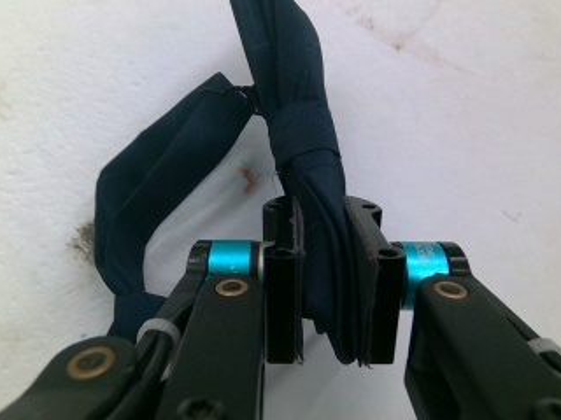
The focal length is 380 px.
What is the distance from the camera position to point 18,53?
0.16m

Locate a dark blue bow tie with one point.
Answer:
(300, 132)

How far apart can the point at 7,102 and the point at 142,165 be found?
80mm

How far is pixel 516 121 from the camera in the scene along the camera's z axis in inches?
6.33

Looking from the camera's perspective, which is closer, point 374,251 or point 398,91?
point 374,251

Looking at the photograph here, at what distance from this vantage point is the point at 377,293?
76 millimetres

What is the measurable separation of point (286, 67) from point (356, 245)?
0.05m

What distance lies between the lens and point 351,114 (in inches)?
6.19

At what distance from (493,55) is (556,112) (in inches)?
1.47

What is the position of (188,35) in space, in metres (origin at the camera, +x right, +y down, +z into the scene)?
(-0.040, -0.075, 0.164)

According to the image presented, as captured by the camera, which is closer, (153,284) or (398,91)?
(153,284)

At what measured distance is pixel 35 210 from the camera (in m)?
0.14

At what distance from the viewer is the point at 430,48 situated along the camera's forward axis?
0.17 m

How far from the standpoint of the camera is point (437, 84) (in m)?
0.16

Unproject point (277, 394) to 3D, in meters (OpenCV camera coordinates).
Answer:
(-0.001, 0.061, 0.126)

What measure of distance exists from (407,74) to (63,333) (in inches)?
6.57

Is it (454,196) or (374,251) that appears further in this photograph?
(454,196)

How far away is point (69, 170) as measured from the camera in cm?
14.4
